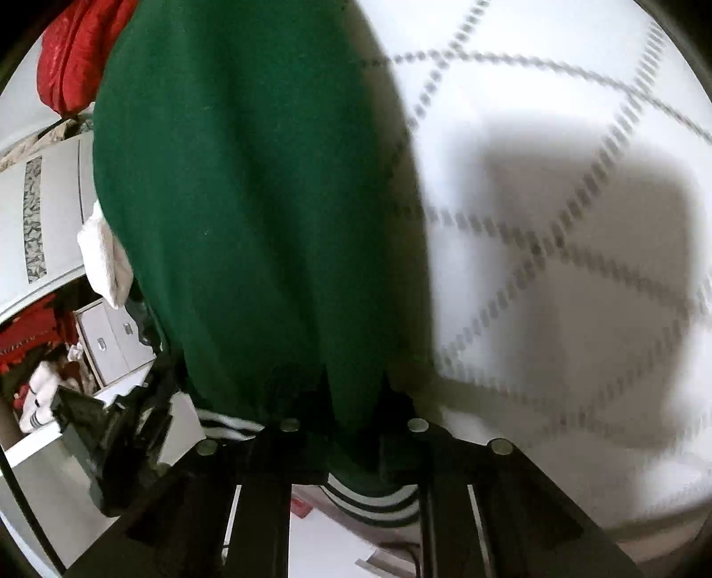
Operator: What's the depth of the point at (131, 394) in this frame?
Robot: That's 18.5 cm.
